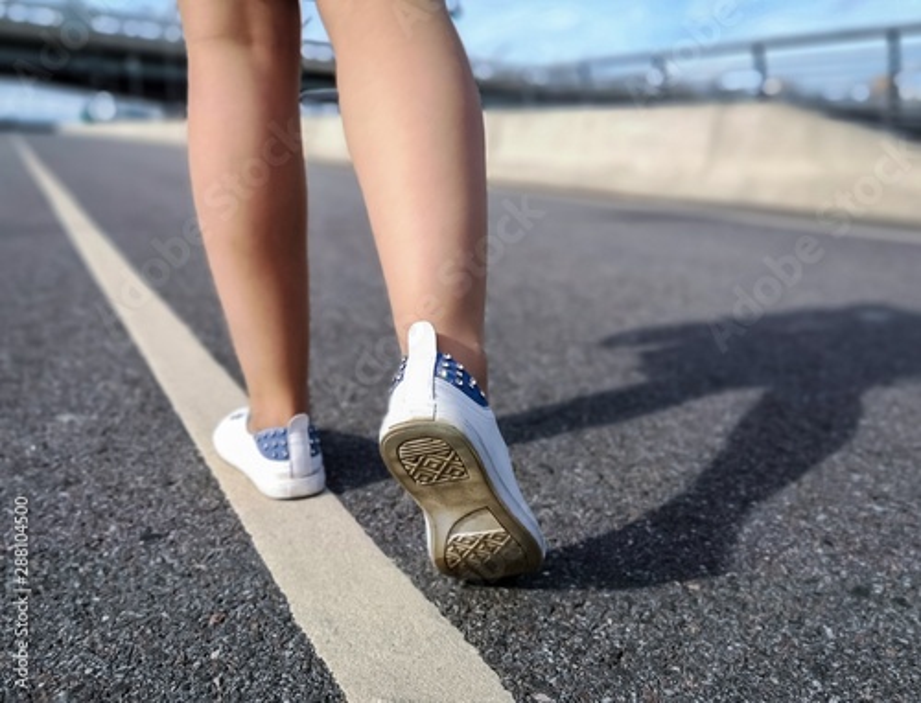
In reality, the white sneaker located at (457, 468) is 8 cm wide.
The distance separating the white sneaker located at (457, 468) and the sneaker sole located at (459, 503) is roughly 4 cm.
